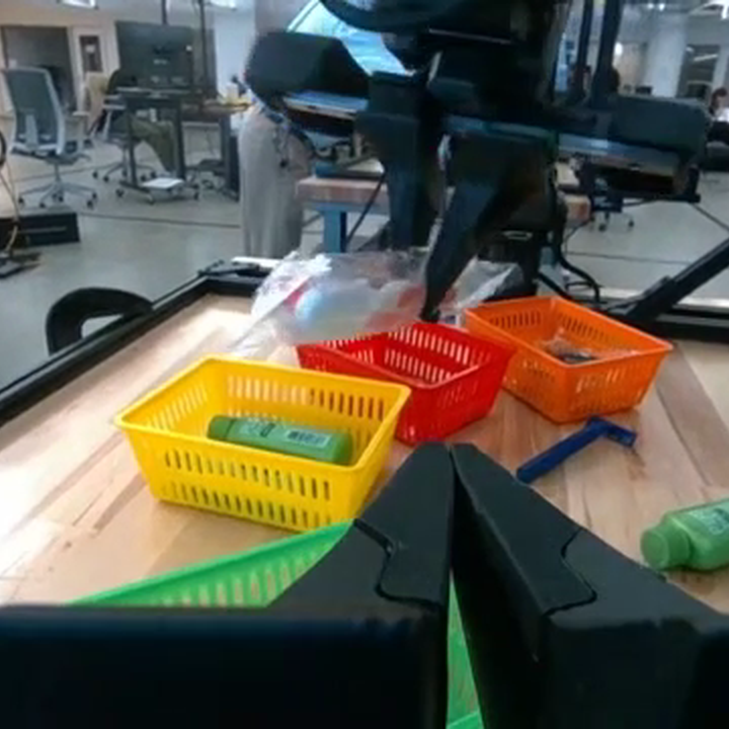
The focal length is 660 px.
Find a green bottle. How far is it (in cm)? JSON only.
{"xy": [711, 535], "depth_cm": 35.6}
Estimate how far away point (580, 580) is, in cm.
6.2
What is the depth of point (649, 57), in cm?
358.3
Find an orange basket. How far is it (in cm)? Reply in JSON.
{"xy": [572, 393], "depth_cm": 50.1}
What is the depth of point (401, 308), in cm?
27.1
